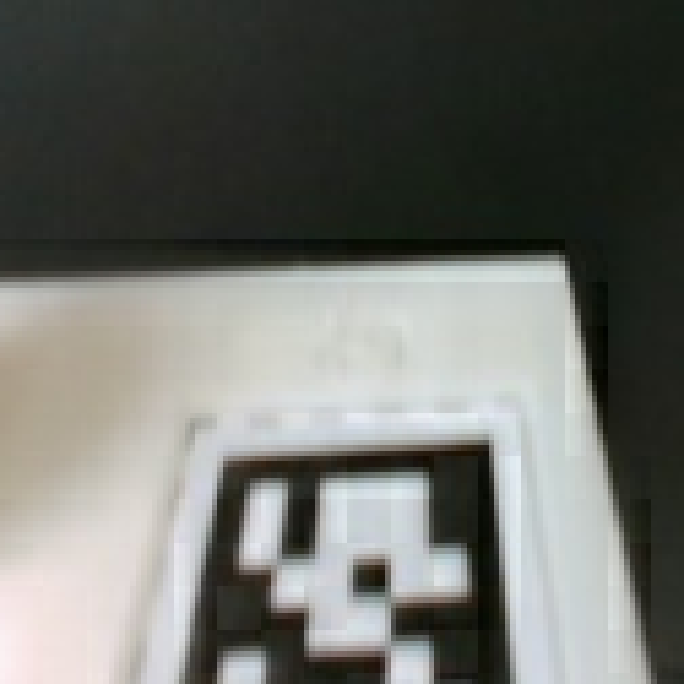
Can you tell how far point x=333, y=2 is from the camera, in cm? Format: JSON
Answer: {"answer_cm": 9.7}
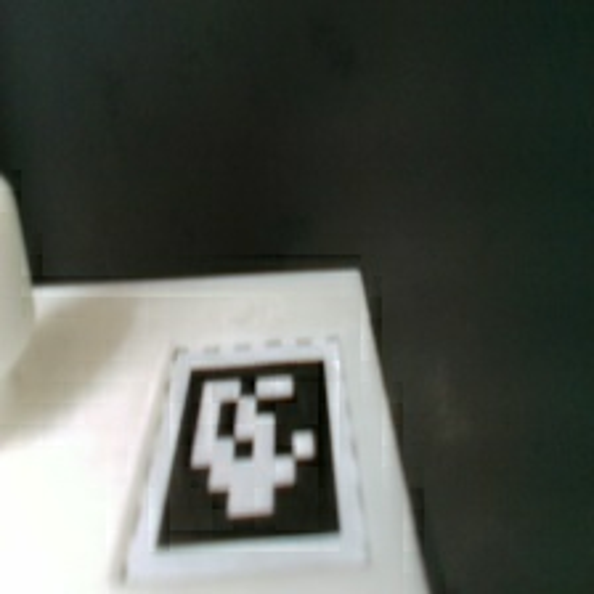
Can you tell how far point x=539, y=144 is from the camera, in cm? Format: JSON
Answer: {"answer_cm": 12.6}
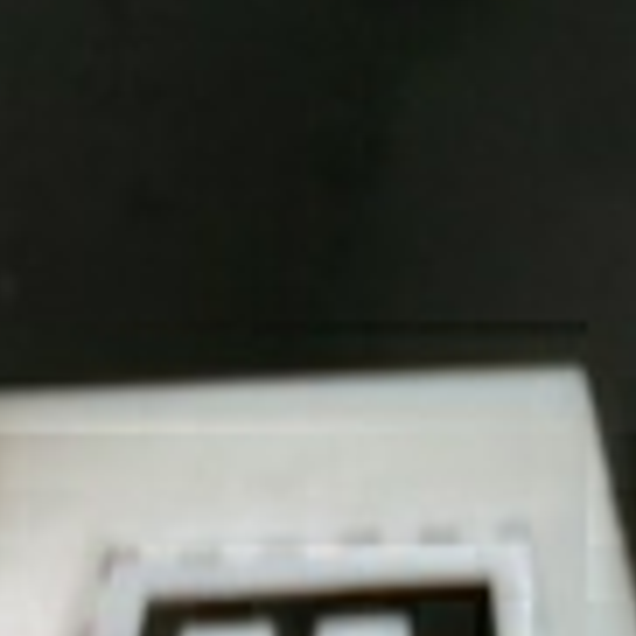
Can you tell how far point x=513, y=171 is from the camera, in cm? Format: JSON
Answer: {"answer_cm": 12.6}
